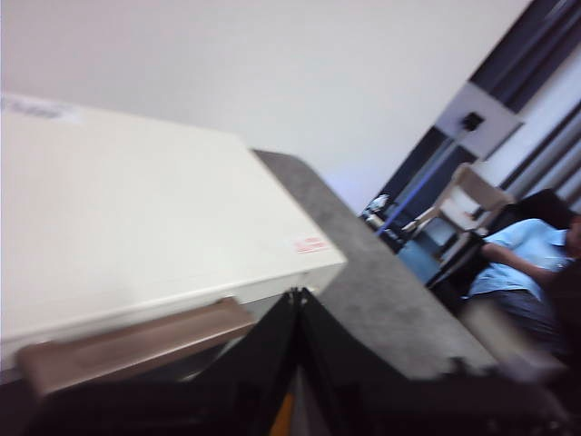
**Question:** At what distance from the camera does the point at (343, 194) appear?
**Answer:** 1508 millimeters

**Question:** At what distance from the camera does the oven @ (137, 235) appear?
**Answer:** 257 millimeters

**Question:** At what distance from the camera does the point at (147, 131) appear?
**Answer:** 364 millimeters

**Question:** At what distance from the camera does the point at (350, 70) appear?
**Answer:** 1011 millimeters

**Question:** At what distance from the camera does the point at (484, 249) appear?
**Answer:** 1963 millimeters

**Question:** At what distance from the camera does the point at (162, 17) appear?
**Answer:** 644 millimeters

